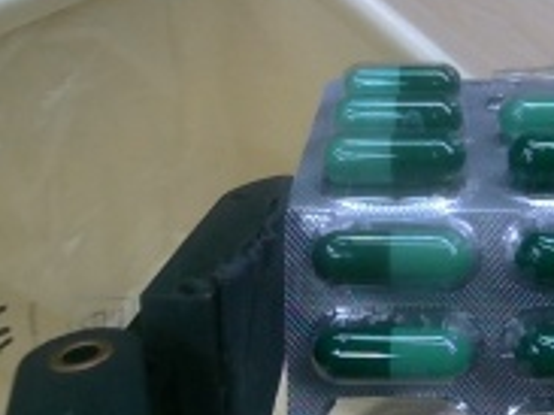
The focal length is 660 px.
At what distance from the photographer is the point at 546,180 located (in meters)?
0.080

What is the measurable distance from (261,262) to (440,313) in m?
0.023

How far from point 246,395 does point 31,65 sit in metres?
0.155

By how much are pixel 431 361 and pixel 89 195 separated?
0.626 feet

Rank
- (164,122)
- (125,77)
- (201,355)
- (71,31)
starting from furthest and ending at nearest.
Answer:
(164,122)
(125,77)
(71,31)
(201,355)

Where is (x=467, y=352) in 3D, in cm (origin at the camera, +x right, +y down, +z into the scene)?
(2.3, 1.8, 7.7)

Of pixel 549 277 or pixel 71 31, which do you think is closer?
pixel 549 277

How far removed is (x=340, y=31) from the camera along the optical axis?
192mm

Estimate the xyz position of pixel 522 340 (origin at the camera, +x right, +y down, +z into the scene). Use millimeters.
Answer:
(30, 16, 77)

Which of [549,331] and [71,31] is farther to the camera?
[71,31]

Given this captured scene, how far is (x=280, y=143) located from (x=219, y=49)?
1.71 inches

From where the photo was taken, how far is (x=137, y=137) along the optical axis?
0.804ft

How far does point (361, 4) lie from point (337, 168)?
0.346 ft

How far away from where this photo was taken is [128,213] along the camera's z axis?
265 mm

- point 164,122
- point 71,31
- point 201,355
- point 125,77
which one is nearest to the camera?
point 201,355

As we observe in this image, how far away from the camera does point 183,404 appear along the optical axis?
75mm

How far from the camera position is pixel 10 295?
252mm

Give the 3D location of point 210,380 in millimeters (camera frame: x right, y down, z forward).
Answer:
(-7, 18, 74)

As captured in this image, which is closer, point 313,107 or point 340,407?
point 340,407

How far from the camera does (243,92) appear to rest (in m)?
0.246

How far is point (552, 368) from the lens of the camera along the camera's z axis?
0.245 feet

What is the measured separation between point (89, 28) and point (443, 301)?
0.161 meters

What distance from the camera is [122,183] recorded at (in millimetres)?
254
